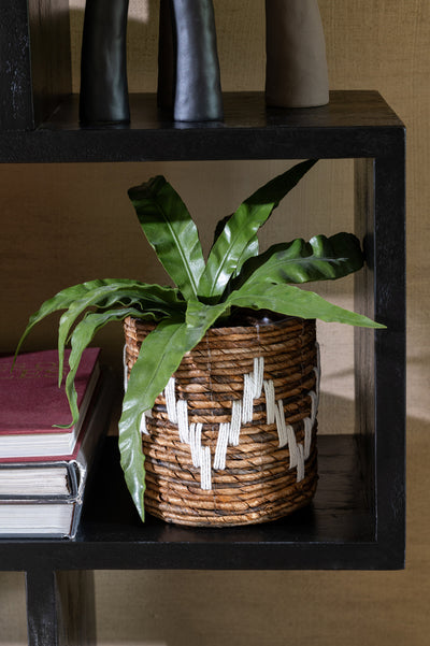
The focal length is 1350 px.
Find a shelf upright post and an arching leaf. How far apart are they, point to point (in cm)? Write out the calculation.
Shelf upright post: pixel (384, 344), depth: about 122.4 cm
Arching leaf: pixel (170, 232), depth: about 131.5 cm
Offset in the image plane: about 22.4 cm
Depth offset = 131.5 - 122.4 = 9.1 cm
Distance = sqrt(offset in the image plane^2 + depth offset^2) = sqrt(22.4^2 + 9.1^2) = 24.2 cm
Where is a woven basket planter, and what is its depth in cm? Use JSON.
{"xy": [234, 426], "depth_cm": 126.2}
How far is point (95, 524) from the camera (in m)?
1.327
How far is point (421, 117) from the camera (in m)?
1.526
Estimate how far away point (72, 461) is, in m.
1.291
